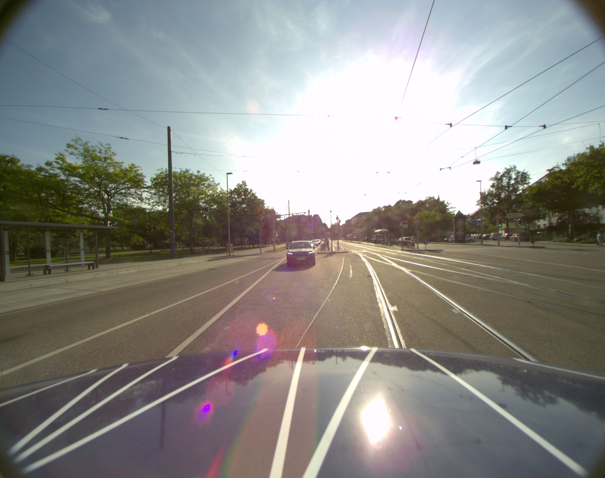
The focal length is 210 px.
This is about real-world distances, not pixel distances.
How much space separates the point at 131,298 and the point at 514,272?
47.1 feet

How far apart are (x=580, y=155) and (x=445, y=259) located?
20069mm

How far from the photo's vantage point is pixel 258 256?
24.4 m

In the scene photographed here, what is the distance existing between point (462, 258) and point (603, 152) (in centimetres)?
1917

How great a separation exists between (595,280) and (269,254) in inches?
928

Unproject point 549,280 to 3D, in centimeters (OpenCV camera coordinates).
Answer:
(805, 127, 696)

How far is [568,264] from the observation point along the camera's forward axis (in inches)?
386

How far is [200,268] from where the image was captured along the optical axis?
46.4ft

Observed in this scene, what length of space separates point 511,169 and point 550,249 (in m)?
48.2

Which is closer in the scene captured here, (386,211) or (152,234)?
(152,234)

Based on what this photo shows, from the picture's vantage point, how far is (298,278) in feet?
30.9

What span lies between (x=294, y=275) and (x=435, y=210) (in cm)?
5556

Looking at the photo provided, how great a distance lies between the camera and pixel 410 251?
2090cm

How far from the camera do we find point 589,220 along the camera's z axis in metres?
33.2

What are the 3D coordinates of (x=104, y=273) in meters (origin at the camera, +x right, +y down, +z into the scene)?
(-10.67, 1.71, 11.40)

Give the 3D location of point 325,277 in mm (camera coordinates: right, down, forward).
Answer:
(938, 1534, 9065)

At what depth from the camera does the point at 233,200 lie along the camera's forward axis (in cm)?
3442

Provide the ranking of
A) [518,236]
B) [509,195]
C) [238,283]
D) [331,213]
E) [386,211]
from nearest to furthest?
[238,283] < [331,213] < [518,236] < [509,195] < [386,211]

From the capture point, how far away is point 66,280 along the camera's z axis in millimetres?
9188

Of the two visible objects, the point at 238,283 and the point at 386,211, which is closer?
the point at 238,283

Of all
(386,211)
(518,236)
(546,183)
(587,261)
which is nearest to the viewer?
(587,261)

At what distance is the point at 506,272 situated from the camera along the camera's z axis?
8.59 meters

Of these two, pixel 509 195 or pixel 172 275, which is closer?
pixel 172 275
